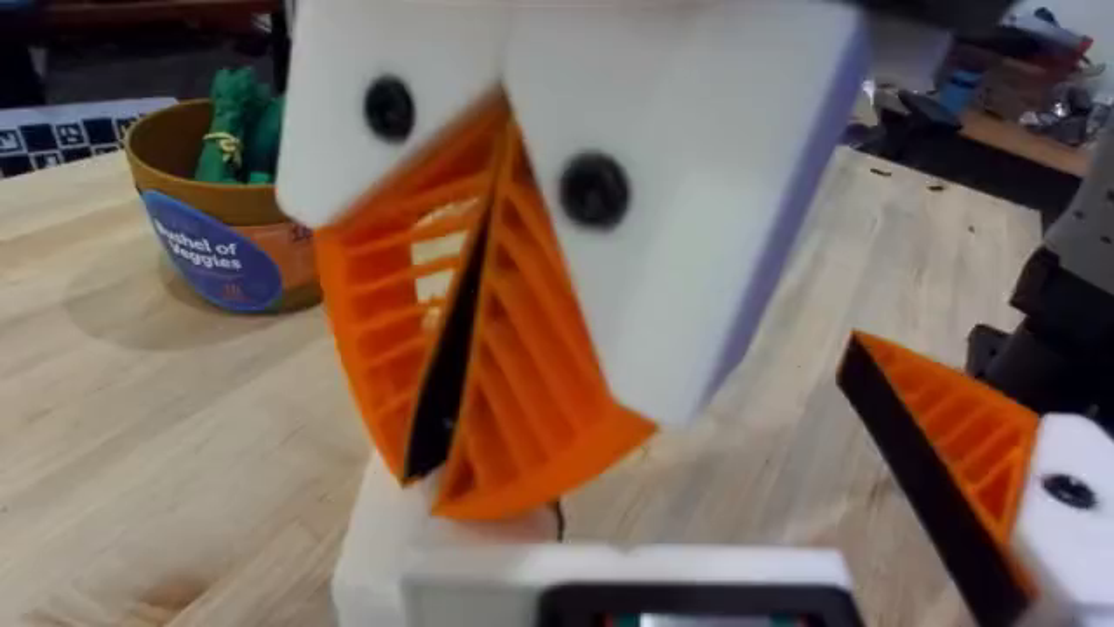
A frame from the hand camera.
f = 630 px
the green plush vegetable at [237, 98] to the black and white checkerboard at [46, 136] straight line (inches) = 45.7
